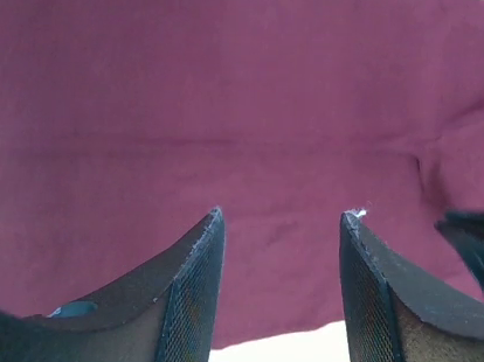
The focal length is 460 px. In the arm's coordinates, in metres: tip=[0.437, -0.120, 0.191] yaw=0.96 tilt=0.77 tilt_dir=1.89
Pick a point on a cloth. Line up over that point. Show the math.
Cloth: pixel (139, 61)
Where the gripper would land: (145, 126)
Error right in the picture ≈ -0.001 m
Error up in the picture ≈ 0.042 m
Picture right, in the arm's axes = (cos(yaw), sin(yaw)) = (cos(0.96), sin(0.96)) = (0.574, 0.819)
Picture up, in the arm's axes = (-sin(yaw), cos(yaw)) = (-0.819, 0.574)
Move = error right * picture right + error up * picture up = -0.001 * (0.574, 0.819) + 0.042 * (-0.819, 0.574) = (-0.035, 0.023) m
Goal = tip + move = (0.437, -0.120) + (-0.035, 0.023) = (0.402, -0.097) m
Distance to move = sqrt((-0.035)^2 + 0.023^2) = 0.042 m
Lined up to begin with (within 0.02 m)? 0.042 >= 0.02, so no
